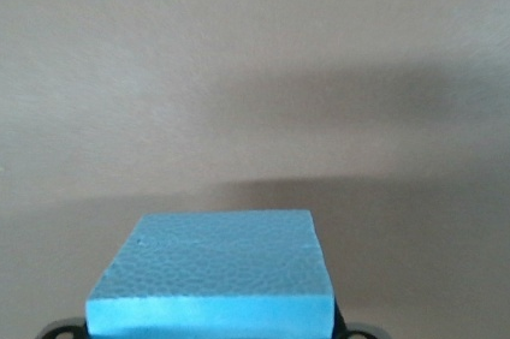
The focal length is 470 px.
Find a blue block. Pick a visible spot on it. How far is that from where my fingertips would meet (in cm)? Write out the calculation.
Where the fingertips would meet: pixel (223, 314), depth ≈ 16.4 cm
Blue block: pixel (209, 313), depth ≈ 11.8 cm
Ahead = object depth − fingertip depth = 11.8 − 16.4 = -4.6 cm
Right of the fingertips ≈ -0.1 cm
Down from the fingertips ≈ -1.8 cm
Straight-line distance = √(ahead² + right² + down²) = √((-4.6)² + (-0.1)² + (-1.8)²) = 4.9 cm
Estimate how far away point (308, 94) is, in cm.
22.8
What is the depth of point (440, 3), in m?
0.22
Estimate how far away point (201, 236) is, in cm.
15.2
